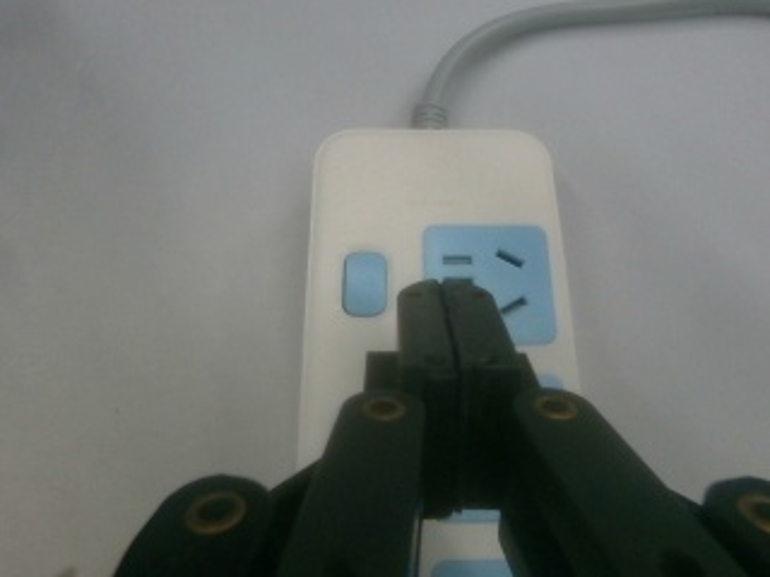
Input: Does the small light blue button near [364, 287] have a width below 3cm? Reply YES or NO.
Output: YES
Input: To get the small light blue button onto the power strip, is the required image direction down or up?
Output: up
